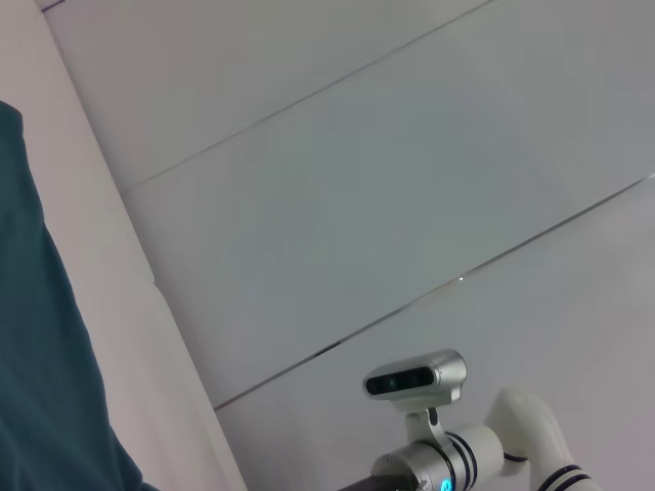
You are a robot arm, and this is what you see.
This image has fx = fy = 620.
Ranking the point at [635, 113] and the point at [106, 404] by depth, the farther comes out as the point at [635, 113].
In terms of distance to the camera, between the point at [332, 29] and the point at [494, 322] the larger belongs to the point at [332, 29].
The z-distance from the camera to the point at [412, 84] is 102.1 cm.
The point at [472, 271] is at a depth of 92.6 cm.
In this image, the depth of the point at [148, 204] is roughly 101.5 cm.
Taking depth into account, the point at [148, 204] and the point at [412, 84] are 47.2 cm apart.
